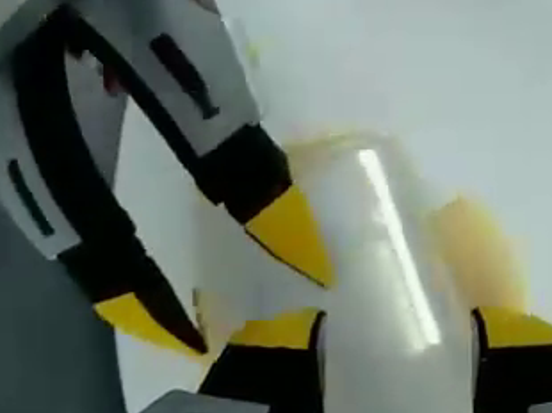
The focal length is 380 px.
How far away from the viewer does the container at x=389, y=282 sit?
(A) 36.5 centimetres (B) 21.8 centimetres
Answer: (B) 21.8 centimetres
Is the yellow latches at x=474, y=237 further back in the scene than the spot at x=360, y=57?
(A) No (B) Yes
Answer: (A) No
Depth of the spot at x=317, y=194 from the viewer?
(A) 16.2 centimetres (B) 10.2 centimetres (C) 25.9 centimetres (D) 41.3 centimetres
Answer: (C) 25.9 centimetres
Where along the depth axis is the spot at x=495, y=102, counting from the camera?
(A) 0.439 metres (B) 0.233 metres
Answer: (B) 0.233 metres
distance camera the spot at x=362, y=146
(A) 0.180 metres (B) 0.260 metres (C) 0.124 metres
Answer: (B) 0.260 metres
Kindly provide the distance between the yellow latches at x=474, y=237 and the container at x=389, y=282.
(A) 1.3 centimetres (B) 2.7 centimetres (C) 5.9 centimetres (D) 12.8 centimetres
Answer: (C) 5.9 centimetres
